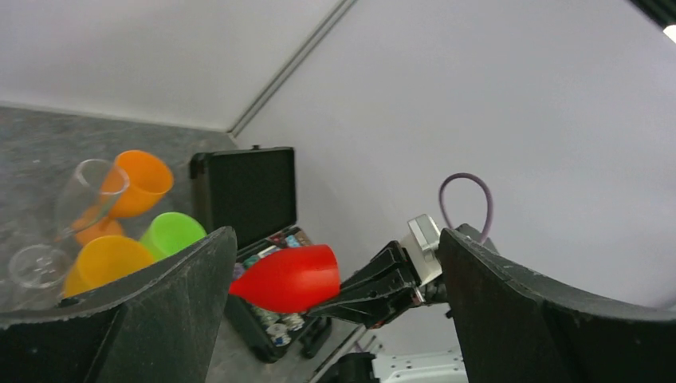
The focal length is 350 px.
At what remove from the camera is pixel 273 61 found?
97.3 centimetres

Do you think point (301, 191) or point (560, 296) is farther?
point (301, 191)

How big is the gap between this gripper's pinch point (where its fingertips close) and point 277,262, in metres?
0.258

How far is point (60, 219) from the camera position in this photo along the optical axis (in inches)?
17.29

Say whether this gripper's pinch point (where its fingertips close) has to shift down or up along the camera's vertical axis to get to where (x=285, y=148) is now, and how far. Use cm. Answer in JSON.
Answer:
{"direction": "up", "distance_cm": 13.2}

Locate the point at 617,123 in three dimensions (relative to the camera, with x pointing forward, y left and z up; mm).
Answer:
(696, -560, 142)

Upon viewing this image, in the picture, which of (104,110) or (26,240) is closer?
(26,240)

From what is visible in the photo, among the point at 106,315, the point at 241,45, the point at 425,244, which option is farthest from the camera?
the point at 241,45

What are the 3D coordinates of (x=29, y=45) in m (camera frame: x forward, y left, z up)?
(0.574, 0.528, 0.247)

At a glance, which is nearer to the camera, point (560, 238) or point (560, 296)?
point (560, 296)

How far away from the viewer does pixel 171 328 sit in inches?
3.58

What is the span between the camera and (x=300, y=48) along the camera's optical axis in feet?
3.257

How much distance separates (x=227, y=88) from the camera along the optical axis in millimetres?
950

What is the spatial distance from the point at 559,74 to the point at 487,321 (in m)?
0.816

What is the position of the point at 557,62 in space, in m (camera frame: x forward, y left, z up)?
(0.734, -0.461, 0.279)

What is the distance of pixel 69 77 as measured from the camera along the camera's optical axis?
2.159 feet

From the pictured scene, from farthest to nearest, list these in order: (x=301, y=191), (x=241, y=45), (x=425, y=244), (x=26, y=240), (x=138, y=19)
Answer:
(x=301, y=191)
(x=241, y=45)
(x=138, y=19)
(x=26, y=240)
(x=425, y=244)

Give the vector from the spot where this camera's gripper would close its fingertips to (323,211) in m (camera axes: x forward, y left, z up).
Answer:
(0.866, 0.058, -0.038)

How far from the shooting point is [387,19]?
890mm

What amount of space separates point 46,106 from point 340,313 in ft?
2.302

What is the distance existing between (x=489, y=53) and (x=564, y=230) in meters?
0.433

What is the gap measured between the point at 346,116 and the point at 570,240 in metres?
0.622

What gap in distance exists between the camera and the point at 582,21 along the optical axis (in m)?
0.711

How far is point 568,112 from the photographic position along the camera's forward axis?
73.2cm

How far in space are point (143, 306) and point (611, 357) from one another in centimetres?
9.2

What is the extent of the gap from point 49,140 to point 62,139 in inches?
0.83

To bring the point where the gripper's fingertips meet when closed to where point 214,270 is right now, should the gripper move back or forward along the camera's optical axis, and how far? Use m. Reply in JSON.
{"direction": "back", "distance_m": 0.028}
